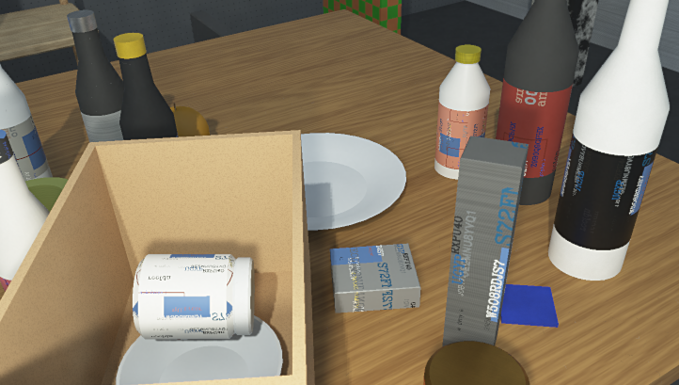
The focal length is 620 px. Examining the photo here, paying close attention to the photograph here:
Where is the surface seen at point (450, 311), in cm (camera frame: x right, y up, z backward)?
(9.8, -10.5, -54.5)

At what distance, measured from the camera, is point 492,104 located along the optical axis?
1002mm

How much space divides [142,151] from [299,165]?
0.159 metres

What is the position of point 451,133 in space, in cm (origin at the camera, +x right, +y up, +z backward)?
(14.2, 7.5, -78.7)

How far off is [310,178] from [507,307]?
323 millimetres

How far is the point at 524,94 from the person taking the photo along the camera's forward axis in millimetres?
692

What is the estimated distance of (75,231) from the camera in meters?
0.512

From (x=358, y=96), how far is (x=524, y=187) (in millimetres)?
383

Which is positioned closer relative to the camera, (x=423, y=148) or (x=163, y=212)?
(x=163, y=212)

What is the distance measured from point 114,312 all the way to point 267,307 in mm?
150

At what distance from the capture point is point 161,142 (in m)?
0.574

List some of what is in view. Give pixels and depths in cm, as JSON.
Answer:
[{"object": "jar", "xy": [194, 296], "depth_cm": 51.4}, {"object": "tile", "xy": [528, 306], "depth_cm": 61.3}, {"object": "box", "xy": [373, 278], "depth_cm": 62.0}]

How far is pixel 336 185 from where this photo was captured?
2.651ft

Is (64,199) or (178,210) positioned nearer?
(64,199)

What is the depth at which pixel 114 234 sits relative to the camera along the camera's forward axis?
1.997ft

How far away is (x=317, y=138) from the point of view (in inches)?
34.88

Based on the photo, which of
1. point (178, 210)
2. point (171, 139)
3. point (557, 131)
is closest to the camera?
point (171, 139)

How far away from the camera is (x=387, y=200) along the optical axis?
74.8cm
